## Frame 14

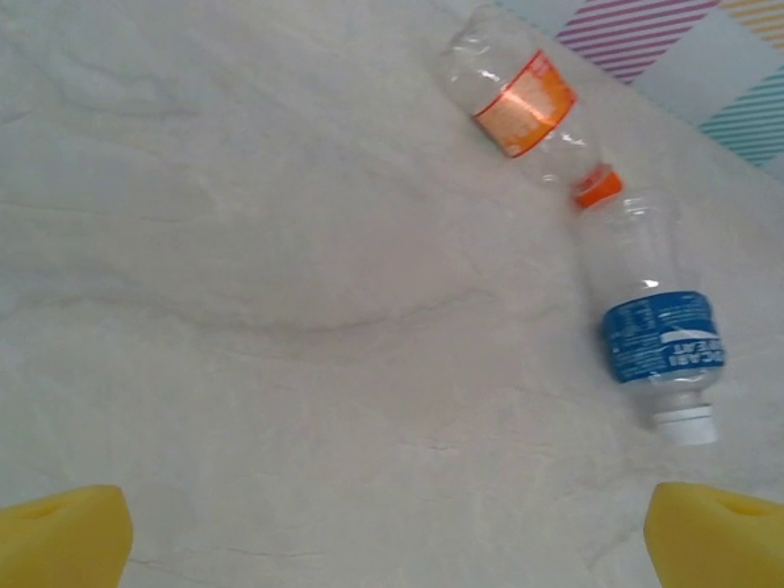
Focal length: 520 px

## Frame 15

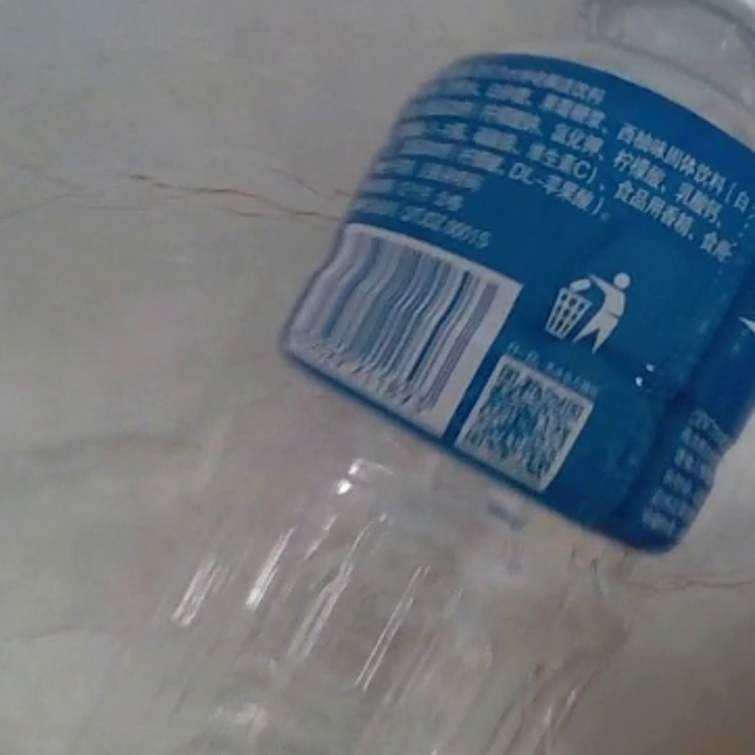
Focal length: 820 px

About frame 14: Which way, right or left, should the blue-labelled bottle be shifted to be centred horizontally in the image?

left

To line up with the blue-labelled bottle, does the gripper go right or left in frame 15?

right

